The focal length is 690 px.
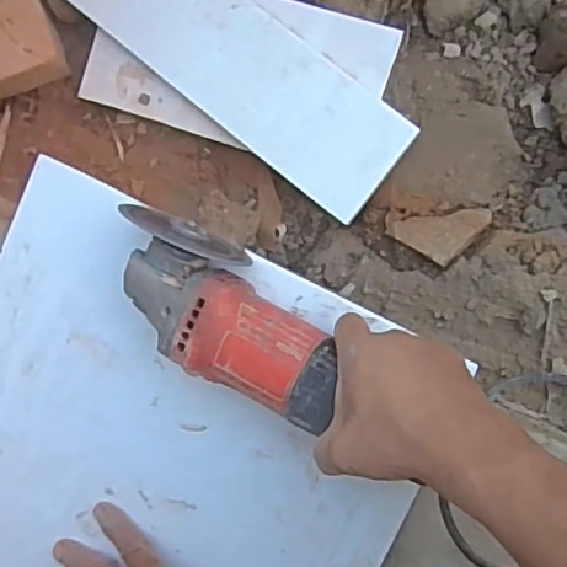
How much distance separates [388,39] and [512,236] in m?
0.186

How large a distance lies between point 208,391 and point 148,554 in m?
0.125

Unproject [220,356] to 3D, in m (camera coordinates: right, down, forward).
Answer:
(-0.039, 0.047, 0.448)

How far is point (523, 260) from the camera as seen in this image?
52.4 centimetres

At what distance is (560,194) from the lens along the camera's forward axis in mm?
552

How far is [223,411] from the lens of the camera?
0.523 m

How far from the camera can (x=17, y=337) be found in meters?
0.564

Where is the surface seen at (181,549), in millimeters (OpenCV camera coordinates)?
(-76, 203, 535)

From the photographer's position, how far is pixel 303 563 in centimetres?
50.8

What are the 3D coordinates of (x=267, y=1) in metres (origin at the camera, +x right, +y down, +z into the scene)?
(-0.011, -0.232, 0.575)

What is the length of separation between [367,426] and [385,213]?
235 millimetres

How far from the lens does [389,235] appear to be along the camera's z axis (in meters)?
0.566

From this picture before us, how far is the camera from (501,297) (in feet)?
1.697

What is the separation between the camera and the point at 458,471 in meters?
0.334

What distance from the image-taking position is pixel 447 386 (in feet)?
1.227

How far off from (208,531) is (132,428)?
98 millimetres
